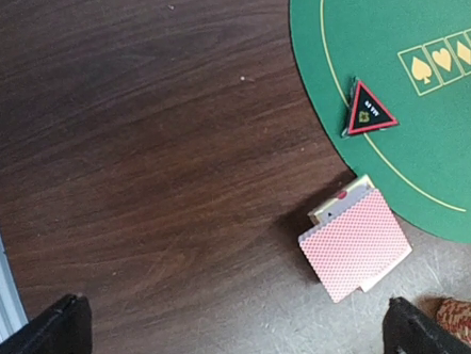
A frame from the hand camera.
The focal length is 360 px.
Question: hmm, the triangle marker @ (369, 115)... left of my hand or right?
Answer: right

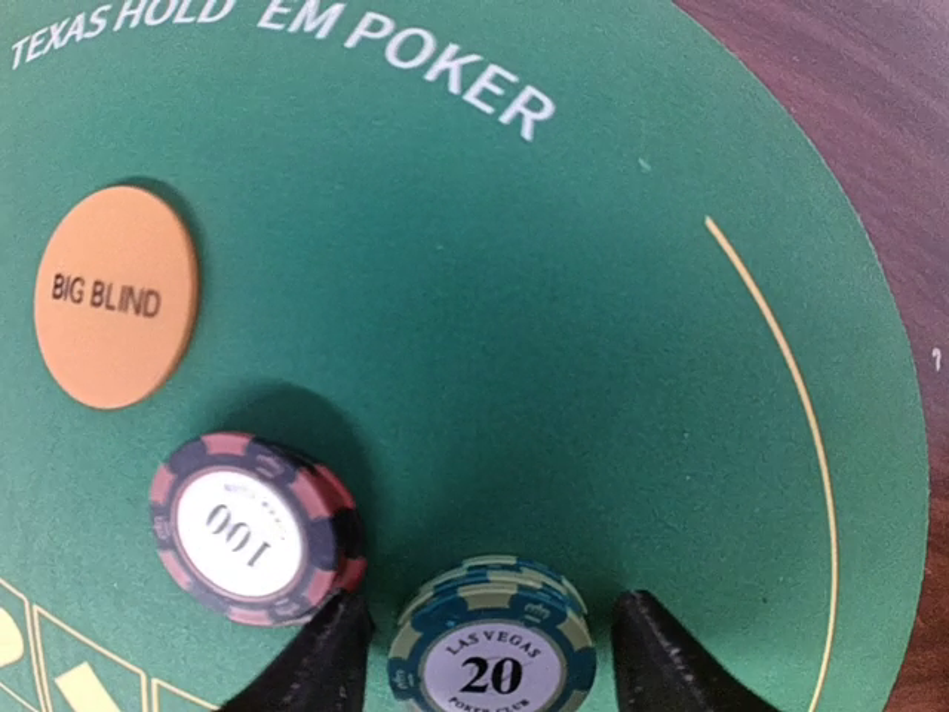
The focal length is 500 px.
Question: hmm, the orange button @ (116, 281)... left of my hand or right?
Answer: left

